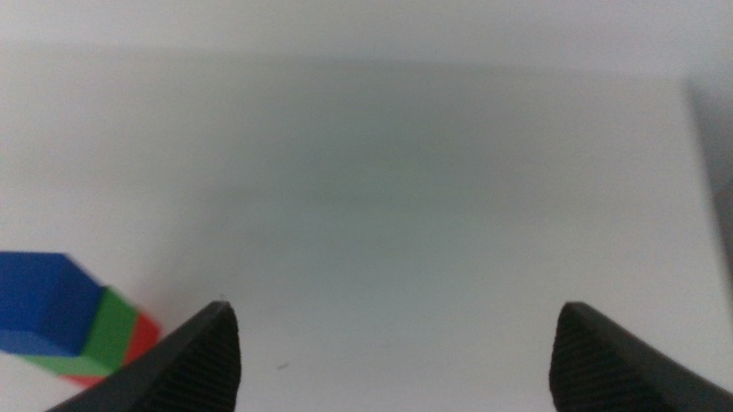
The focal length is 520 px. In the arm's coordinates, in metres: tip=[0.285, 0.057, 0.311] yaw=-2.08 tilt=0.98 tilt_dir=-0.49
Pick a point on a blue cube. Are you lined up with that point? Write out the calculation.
Blue cube: at (49, 292)
Spot straight below the gripper: below the image
Offset right in the image ≈ -0.197 m
Offset up in the image ≈ 0.094 m
Image right, in the arm's axes = (cos(yaw), sin(yaw)) = (cos(-2.08), sin(-2.08)) = (-0.487, -0.873)
Image up, in the arm's axes = (-sin(yaw), cos(yaw)) = (0.873, -0.487)
Move = offset right · image right + offset up · image up = -0.197 · (-0.487, -0.873) + 0.094 · (0.873, -0.487) = (0.178, 0.126) m
New position = tip + move = (0.285, 0.057) + (0.178, 0.126) = (0.463, 0.183) m
Distance to move = √(0.178² + 0.126²) = 0.218 m
Lined up (within 0.02 m)? 0.218 ≥ 0.02, so no
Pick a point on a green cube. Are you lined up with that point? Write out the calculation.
Green cube: at (100, 358)
Spot straight below the gripper: below the image
Offset right in the image ≈ -0.195 m
Offset up in the image ≈ 0.081 m
Image right, in the arm's axes = (cos(yaw), sin(yaw)) = (cos(-2.08), sin(-2.08)) = (-0.487, -0.873)
Image up, in the arm's axes = (-sin(yaw), cos(yaw)) = (0.873, -0.487)
Move = offset right · image right + offset up · image up = -0.195 · (-0.487, -0.873) + 0.081 · (0.873, -0.487) = (0.166, 0.131) m
New position = tip + move = (0.285, 0.057) + (0.166, 0.131) = (0.451, 0.188) m
Distance to move = √(0.166² + 0.131²) = 0.211 m
Lined up (within 0.02 m)? 0.211 ≥ 0.02, so no
